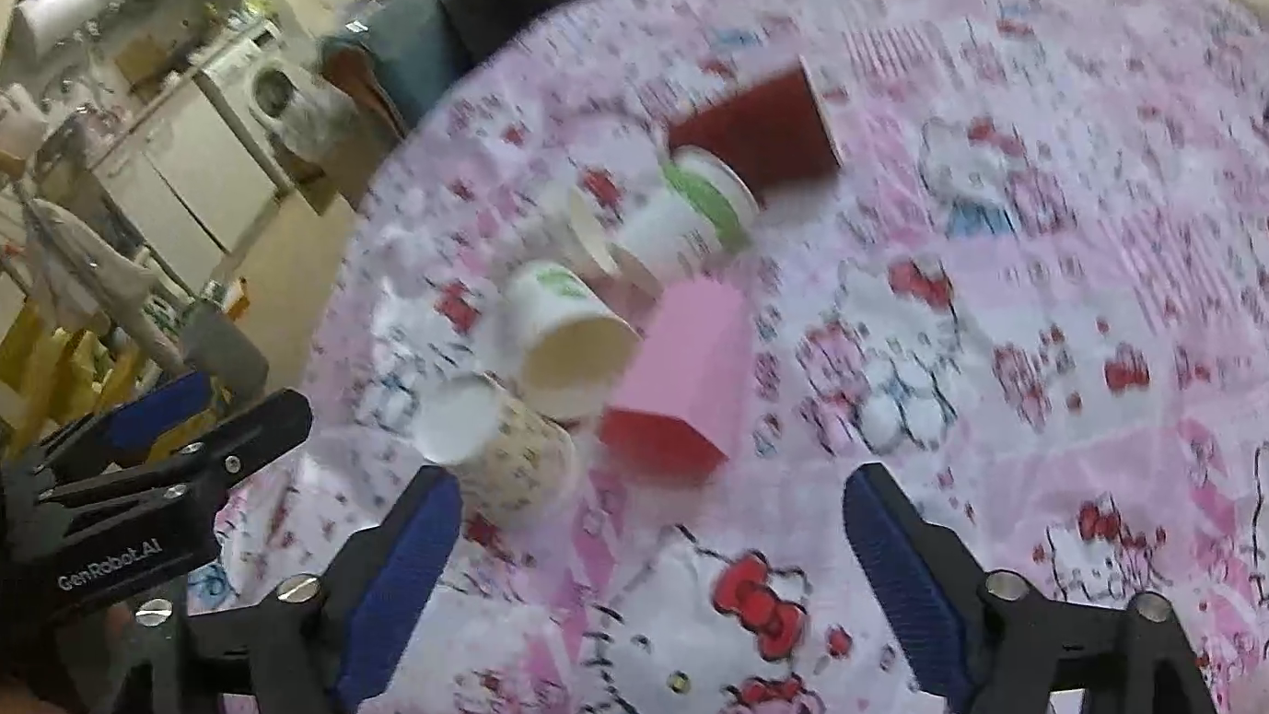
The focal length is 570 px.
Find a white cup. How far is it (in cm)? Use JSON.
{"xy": [697, 216], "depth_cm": 34.4}
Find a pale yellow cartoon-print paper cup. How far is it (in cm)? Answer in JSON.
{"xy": [513, 462], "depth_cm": 26.7}
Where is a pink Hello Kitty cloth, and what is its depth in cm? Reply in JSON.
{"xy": [1111, 329], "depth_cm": 24.3}
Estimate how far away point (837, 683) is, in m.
0.188
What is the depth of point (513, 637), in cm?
24.1
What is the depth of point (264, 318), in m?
1.642
